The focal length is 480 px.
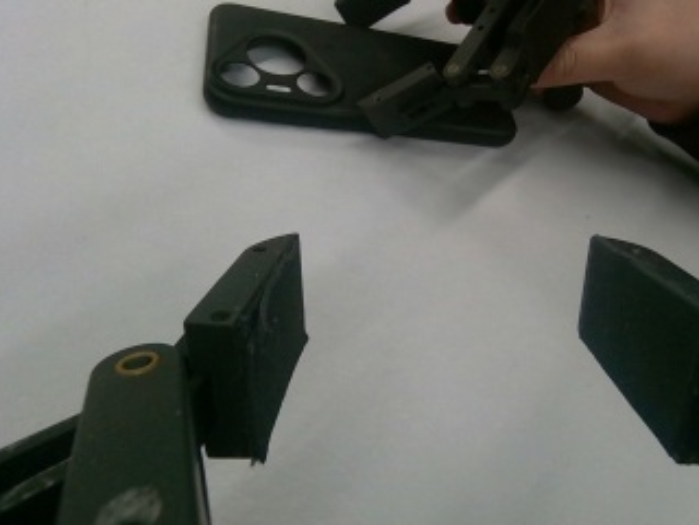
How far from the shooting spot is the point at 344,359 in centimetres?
17.9

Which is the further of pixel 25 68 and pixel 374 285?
pixel 25 68

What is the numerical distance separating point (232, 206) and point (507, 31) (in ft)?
0.463

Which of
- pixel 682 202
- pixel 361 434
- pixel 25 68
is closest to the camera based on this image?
pixel 361 434

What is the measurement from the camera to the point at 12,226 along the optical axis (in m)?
0.181

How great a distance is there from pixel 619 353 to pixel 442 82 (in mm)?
160

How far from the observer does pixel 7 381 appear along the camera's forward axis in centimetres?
15.4

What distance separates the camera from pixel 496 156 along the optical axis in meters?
0.255

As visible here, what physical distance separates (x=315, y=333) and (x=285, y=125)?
0.353 feet

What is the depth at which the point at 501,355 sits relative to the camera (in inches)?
7.62

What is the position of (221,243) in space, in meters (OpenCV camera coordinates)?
(-0.050, -0.007, 0.194)

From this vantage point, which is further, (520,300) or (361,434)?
(520,300)

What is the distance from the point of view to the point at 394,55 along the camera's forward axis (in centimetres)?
26.6

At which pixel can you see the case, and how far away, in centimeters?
[293,71], 25.2 centimeters

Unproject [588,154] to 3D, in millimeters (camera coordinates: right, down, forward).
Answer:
(146, -66, 275)

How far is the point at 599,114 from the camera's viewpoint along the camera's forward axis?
0.982 ft

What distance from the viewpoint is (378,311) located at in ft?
0.631

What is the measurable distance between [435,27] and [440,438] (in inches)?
10.22
